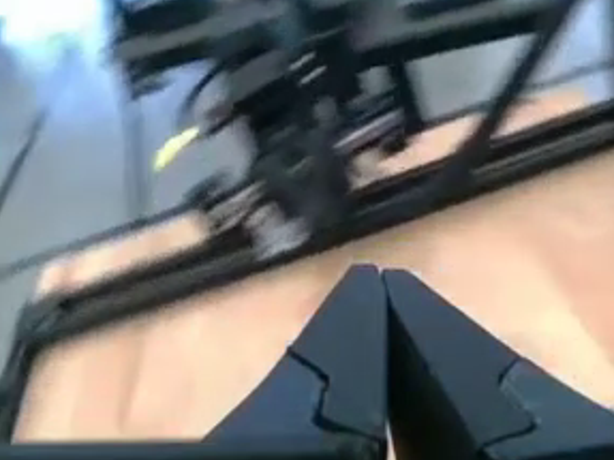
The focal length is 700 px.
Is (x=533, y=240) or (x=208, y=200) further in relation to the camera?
(x=533, y=240)

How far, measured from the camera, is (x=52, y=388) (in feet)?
2.418

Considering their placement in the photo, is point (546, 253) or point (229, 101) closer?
point (229, 101)

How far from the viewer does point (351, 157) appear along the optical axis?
1.814ft

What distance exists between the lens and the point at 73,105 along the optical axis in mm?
4218

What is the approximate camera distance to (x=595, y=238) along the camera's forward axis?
65.8cm

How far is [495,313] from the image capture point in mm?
622

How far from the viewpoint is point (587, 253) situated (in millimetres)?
647

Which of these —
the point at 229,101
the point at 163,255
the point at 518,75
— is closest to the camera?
the point at 229,101

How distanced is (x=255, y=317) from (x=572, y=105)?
46.1 centimetres

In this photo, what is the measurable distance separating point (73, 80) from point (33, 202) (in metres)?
1.571

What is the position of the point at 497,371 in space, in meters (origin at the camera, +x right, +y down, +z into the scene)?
(0.020, 0.015, 0.072)

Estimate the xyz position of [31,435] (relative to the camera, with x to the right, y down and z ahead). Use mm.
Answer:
(-267, 198, 690)

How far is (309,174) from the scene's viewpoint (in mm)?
521

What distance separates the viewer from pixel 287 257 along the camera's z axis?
2.584 feet

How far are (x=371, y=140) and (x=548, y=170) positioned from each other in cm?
30.7

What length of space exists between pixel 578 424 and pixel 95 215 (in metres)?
3.056

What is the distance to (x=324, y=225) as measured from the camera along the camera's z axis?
51.2cm

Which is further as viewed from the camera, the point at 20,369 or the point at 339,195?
the point at 20,369

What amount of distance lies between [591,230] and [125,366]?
48.9cm

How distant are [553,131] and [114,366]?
55.6 cm

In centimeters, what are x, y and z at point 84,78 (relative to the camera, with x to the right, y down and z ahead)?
(-146.0, -100.3, 453.1)

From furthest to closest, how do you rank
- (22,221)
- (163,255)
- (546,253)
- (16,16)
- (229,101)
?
(16,16) > (22,221) > (163,255) > (546,253) > (229,101)
